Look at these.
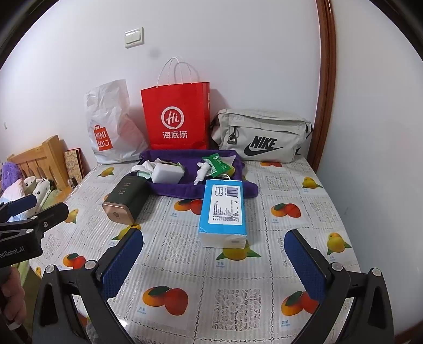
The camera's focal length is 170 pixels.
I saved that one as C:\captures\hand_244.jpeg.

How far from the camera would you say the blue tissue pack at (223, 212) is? Roughly 31.9cm
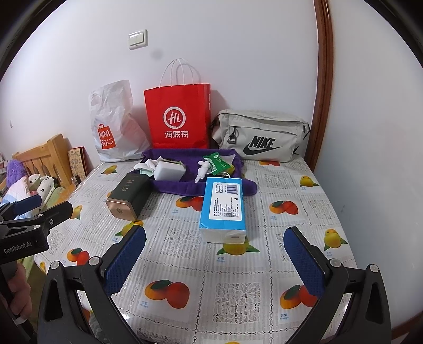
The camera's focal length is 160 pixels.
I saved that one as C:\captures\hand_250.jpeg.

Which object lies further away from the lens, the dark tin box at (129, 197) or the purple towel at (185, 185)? The purple towel
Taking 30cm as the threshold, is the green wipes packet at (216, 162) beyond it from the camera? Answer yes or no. Yes
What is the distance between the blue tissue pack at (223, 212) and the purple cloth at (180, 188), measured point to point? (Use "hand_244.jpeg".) Roughly 15.1cm
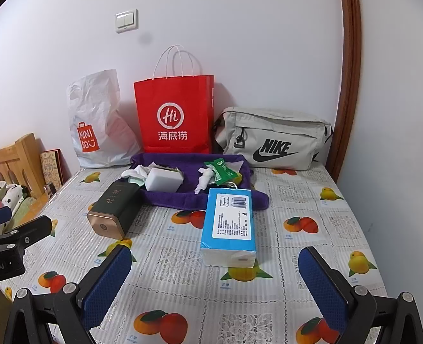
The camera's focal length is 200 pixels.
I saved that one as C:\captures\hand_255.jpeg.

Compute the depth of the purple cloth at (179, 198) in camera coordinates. Roughly 43.0cm
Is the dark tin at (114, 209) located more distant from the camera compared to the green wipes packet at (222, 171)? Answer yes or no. No
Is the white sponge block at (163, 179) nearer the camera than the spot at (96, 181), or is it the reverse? The white sponge block at (163, 179)
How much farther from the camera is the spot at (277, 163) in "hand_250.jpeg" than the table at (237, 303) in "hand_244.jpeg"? 37.6cm
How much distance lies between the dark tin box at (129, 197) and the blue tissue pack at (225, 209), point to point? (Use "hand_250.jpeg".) Roughly 22.1cm
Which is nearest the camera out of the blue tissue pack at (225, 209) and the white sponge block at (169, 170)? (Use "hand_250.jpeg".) The blue tissue pack
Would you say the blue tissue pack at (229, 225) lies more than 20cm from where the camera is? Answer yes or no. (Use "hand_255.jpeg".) Yes
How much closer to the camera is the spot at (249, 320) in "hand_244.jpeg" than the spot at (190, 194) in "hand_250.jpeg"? 25.1cm
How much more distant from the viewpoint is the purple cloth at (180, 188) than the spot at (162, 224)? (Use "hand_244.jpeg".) Roughly 5.8cm
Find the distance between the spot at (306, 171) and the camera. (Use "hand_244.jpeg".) Roughly 53.8cm
